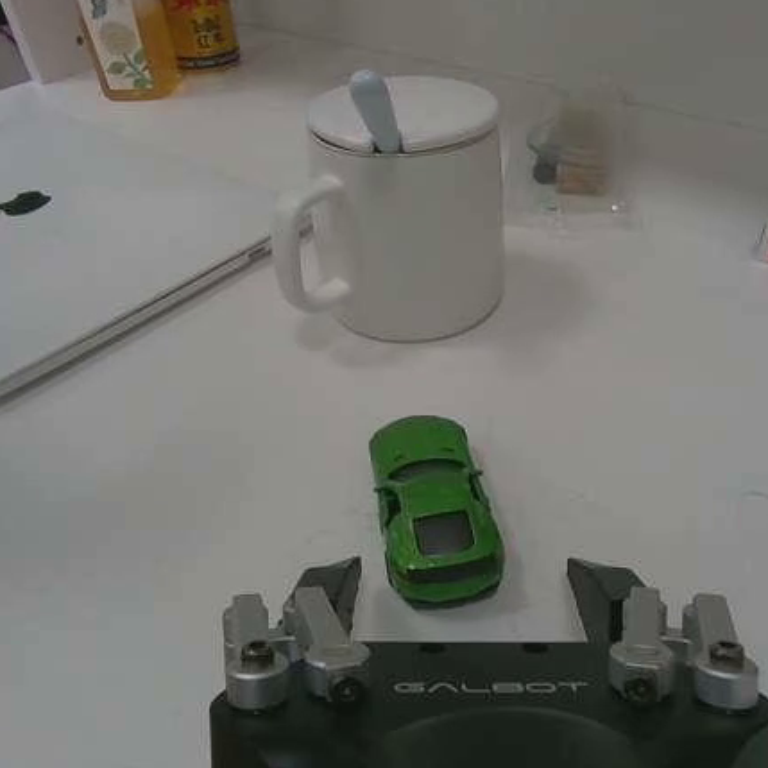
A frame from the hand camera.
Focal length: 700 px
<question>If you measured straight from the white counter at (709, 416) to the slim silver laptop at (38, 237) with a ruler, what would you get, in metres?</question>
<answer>Close to 0.381 metres.</answer>
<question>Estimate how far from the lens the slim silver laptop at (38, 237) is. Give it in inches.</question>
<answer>It's about 16.0 inches away.</answer>
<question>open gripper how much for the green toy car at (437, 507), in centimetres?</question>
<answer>Best guess: 3.7 centimetres.</answer>
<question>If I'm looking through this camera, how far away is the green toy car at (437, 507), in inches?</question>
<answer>About 8.9 inches from the camera.</answer>
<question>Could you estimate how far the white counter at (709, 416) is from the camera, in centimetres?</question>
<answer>That's 29.6 centimetres.</answer>
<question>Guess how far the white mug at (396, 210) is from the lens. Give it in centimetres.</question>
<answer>Somewhere near 29.4 centimetres.</answer>
